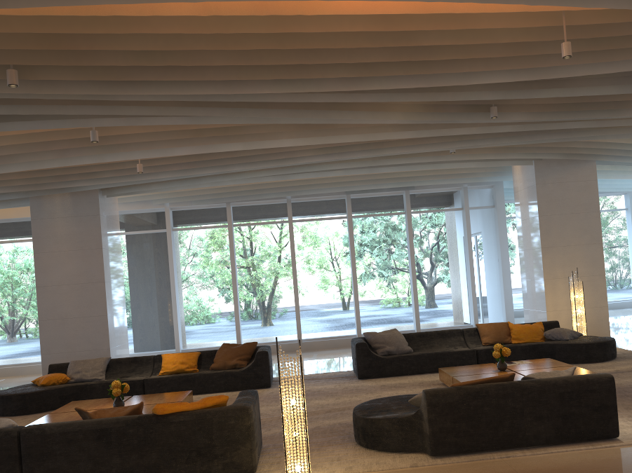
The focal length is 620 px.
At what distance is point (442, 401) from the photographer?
5.14 meters

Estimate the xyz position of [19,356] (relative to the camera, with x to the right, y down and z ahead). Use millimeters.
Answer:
(-6658, 2708, 14181)

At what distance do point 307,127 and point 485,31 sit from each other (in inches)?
125

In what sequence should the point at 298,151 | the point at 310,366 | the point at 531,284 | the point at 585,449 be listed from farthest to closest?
the point at 531,284 > the point at 310,366 > the point at 298,151 > the point at 585,449

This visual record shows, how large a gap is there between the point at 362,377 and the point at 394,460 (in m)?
4.21

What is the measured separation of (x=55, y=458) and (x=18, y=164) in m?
5.49

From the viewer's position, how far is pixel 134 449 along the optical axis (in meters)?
5.07

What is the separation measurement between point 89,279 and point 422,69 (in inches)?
312

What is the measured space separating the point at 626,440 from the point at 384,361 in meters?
4.57

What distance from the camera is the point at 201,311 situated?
14355 millimetres

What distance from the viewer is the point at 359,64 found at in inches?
247

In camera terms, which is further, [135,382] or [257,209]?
[257,209]

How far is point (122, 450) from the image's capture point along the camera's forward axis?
16.6 feet

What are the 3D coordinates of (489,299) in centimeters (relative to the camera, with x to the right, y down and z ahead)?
(413, 150, 1455)

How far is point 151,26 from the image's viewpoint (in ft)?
18.1

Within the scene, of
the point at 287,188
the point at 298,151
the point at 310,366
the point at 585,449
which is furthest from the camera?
the point at 287,188

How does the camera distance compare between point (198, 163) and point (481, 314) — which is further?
point (481, 314)

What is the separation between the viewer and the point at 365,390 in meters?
8.51

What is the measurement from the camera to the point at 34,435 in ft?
16.6

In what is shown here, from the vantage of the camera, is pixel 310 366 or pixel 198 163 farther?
pixel 310 366

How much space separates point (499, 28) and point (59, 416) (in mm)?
6475

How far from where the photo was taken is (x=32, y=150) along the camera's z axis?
28.9 feet

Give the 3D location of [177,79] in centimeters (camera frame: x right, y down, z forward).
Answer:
(-130, -148, 601)
